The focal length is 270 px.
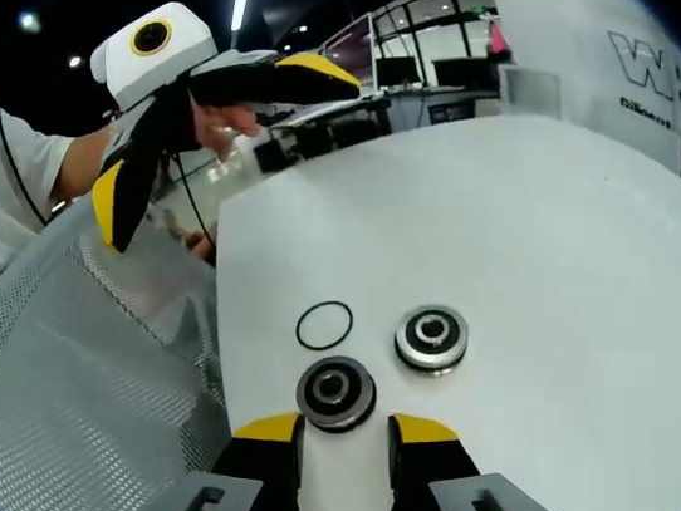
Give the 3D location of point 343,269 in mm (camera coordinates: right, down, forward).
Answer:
(3, 12, 234)

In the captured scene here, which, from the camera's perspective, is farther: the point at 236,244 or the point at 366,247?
the point at 236,244

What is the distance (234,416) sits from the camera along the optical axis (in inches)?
5.55

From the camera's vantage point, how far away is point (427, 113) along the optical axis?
5.917ft

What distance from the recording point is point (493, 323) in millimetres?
150

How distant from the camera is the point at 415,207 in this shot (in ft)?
0.957

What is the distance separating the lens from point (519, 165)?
342 millimetres

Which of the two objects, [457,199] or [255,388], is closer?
[255,388]

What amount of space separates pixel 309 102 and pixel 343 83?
0.027 m

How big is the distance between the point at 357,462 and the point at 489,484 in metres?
0.088

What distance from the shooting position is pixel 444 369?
128mm

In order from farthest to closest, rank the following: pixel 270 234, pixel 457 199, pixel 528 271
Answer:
pixel 270 234
pixel 457 199
pixel 528 271

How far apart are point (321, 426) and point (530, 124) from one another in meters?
0.908

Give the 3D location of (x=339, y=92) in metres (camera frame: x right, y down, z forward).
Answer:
(-0.001, -0.078, 0.108)

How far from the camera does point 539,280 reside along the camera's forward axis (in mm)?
164

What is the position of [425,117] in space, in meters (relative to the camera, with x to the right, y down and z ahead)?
(0.652, -1.108, 1.822)

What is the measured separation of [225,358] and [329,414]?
4.30 inches

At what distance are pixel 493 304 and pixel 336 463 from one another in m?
0.144

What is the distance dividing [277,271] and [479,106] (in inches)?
89.05

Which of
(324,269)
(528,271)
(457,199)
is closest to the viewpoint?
(528,271)

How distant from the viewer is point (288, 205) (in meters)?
0.394

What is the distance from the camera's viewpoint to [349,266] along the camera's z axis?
0.234 m

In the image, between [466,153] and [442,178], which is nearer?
[442,178]
